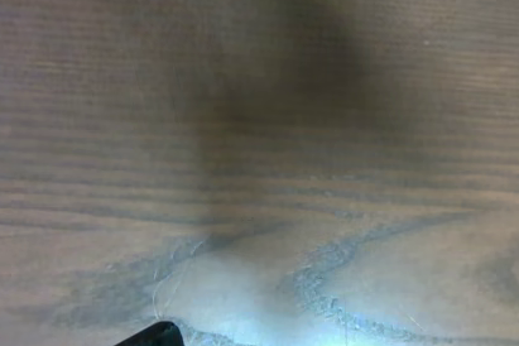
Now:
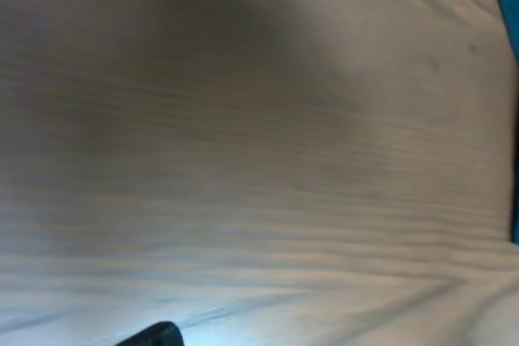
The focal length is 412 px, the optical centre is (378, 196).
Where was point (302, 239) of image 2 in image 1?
[465, 160]
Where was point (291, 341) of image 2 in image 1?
[462, 257]
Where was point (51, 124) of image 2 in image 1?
[259, 70]
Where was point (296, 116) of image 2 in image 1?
[450, 45]
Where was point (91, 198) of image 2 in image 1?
[291, 129]
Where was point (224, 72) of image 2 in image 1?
[384, 11]
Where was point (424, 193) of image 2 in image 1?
out of view
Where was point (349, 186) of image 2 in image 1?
[506, 108]
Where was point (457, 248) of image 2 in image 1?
out of view
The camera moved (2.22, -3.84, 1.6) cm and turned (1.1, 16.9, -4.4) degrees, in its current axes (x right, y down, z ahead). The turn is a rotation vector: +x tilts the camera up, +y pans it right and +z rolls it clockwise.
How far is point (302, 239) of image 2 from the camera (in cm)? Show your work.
In image 1: (465, 160)
Lens distortion: small
Corrected for the turn = (465, 160) rotated by (-1.1, -16.9, 4.4) degrees = (344, 171)
Parallax in y = 171 - 239 = -68 px
Pixels from centre = 171 - 196 = -25 px
Depth = (focal length * move down - pixels from centre * move ahead) / parallax = (412 * (-3.84) - (-25) * 1.6) / (-68) = (-1582.08 - (-40)) / (-68) = -1542.08 / (-68) = 22.7 cm
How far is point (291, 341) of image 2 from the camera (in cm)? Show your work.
In image 1: (462, 257)
Lens distortion: small
Corrected for the turn = (462, 257) rotated by (-1.1, -16.9, 4.4) degrees = (334, 266)
Parallax in y = 266 - 341 = -75 px
Pixels from centre = 266 - 196 = 70 px
Depth = (focal length * move down - pixels from centre * move ahead) / parallax = (412 * (-3.84) - 70 * 1.6) / (-75) = (-1582.08 - 112) / (-75) = -1694.08 / (-75) = 22.6 cm
